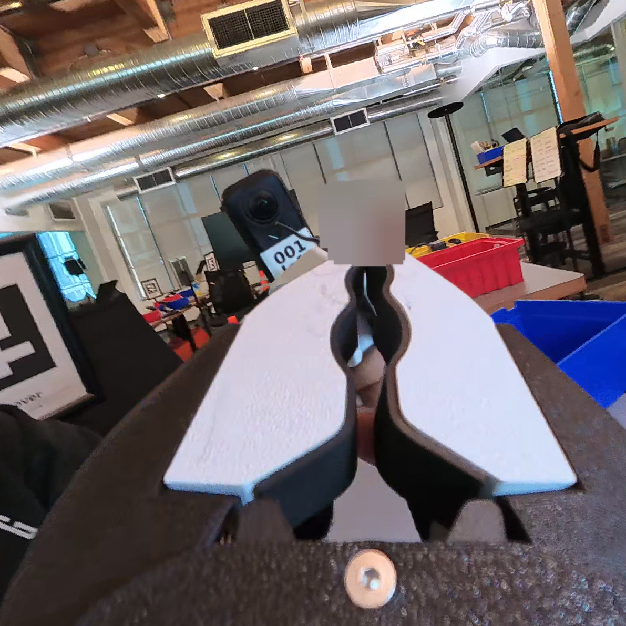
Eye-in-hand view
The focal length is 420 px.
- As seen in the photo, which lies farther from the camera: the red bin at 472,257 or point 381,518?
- the red bin at 472,257
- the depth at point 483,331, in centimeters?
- 8.9 centimeters from the camera.
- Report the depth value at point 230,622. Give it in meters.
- Estimated at 0.050 meters.
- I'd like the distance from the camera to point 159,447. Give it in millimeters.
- Estimated at 75 millimeters.
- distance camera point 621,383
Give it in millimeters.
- Roughly 490 millimeters.
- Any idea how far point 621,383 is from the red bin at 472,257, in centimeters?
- Best guess: 50.6 centimeters.
